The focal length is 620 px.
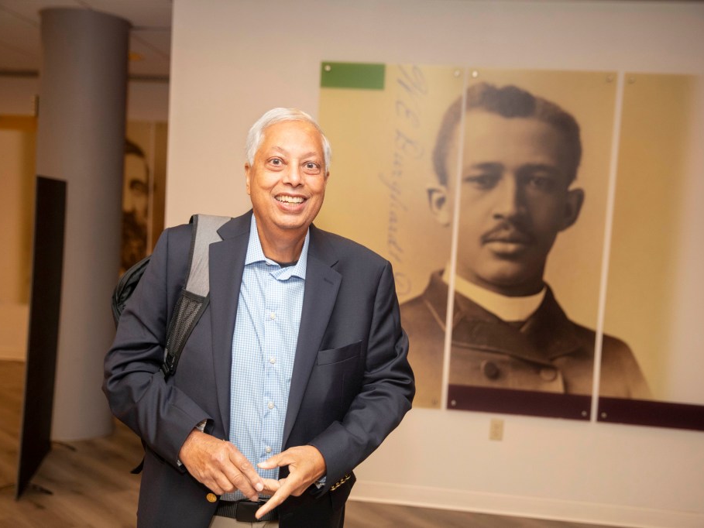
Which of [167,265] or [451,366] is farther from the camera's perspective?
[451,366]

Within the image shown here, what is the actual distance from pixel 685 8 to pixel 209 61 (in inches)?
106

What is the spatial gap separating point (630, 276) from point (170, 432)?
2931mm

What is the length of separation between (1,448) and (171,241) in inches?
141

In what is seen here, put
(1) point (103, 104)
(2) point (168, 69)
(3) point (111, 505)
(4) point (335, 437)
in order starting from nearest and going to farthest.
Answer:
(4) point (335, 437)
(3) point (111, 505)
(1) point (103, 104)
(2) point (168, 69)

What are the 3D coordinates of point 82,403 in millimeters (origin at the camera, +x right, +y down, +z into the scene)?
(-1945, 1009, 4444)

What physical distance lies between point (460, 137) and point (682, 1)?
1.40 metres

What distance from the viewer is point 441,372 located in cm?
362

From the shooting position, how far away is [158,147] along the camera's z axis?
6120 mm

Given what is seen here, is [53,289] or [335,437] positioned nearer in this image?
[335,437]

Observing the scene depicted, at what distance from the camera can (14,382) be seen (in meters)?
5.77

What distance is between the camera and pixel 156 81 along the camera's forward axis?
6.21m

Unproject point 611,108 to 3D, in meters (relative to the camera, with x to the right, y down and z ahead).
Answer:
(1.45, -0.87, 3.44)

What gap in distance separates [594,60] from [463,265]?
136 cm

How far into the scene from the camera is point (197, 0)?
3568 mm

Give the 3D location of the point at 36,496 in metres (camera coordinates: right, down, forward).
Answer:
(-1.82, 1.34, 3.55)

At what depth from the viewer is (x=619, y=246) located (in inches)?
137

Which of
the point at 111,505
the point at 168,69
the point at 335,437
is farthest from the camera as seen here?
the point at 168,69

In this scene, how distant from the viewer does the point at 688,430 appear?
3515mm

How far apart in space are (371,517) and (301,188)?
2626 millimetres

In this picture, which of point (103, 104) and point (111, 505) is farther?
point (103, 104)

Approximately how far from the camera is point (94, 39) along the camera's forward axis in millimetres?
4261

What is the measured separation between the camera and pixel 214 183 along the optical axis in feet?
12.0
